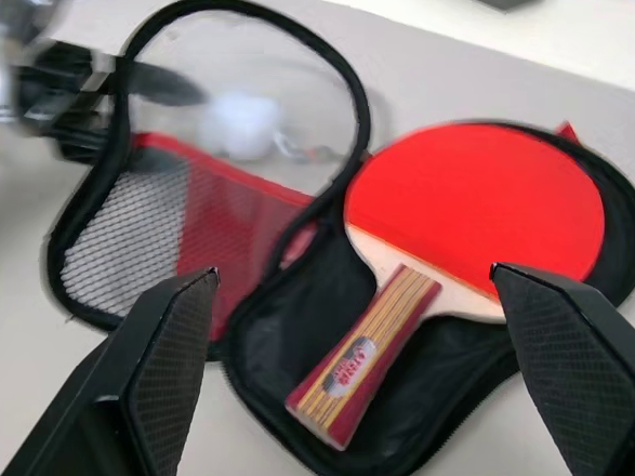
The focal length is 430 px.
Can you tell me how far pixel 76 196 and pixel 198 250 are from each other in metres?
0.088

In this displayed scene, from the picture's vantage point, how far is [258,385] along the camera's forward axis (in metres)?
0.202

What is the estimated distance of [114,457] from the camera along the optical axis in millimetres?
60

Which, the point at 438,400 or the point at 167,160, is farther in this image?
the point at 167,160

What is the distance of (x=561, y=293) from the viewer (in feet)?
0.260

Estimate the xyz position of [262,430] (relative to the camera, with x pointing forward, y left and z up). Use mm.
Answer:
(203, 27, -92)

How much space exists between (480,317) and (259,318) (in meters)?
0.114

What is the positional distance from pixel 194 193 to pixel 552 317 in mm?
237

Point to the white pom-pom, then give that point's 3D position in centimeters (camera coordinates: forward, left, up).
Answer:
[240, 124], at (31.3, 5.6, 8.3)

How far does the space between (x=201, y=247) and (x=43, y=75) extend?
14.8cm

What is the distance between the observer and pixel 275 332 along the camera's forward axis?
0.719 ft

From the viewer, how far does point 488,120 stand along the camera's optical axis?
34.7 centimetres

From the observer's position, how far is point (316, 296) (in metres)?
0.233

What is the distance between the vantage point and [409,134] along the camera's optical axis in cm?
31.8

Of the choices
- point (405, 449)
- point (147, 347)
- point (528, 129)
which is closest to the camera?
point (147, 347)

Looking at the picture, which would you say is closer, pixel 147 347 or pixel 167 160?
pixel 147 347

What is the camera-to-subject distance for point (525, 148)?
30.7cm

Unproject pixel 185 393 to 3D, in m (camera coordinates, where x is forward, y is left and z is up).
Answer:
(0.079, 0.025, -0.029)
